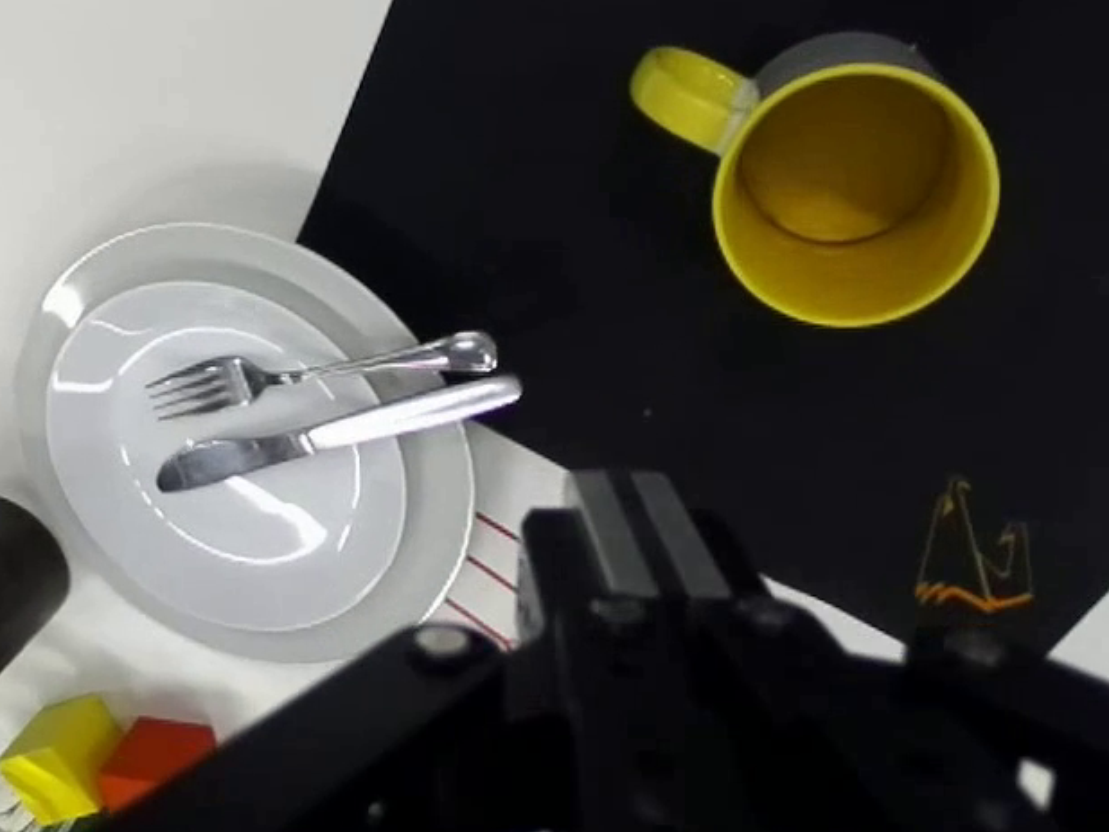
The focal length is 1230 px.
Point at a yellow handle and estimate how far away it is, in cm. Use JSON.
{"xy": [689, 90], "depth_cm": 43.6}
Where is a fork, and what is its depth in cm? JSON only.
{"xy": [218, 383], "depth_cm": 57.6}
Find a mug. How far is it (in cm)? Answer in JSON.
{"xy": [849, 141], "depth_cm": 45.3}
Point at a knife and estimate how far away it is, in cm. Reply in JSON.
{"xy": [218, 459], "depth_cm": 59.4}
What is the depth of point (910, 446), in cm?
50.1
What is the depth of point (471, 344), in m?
0.501
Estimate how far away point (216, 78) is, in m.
0.530
